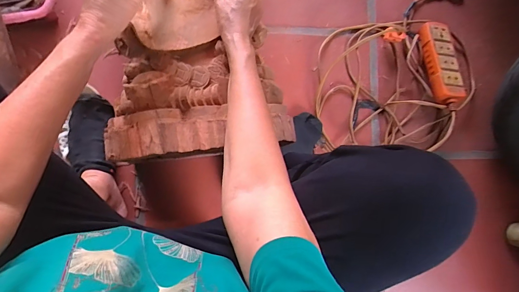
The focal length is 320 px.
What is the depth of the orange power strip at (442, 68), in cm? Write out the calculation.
Opposite edges: (429, 21), (452, 103)
True span ≈ 18.0 cm
Apparent span = √((452 - 429)² + (103 - 21)²) = 85 px
Depth = focal length × true span / apparent span = 320 × 18.0 / 85 = 67.8 cm
